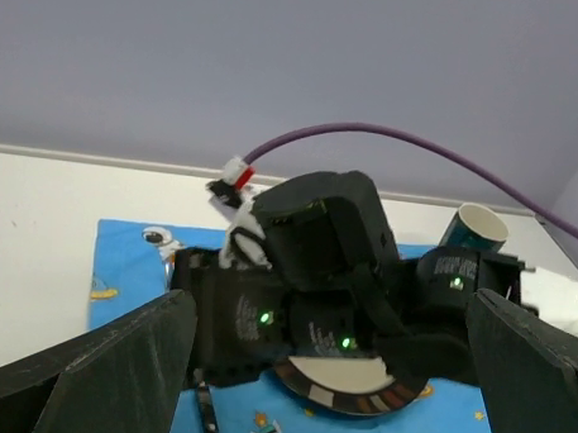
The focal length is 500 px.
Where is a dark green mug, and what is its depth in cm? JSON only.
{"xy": [477, 227], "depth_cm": 70.4}
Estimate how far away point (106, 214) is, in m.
0.616
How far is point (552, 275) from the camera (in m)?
0.308
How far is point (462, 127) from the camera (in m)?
0.864
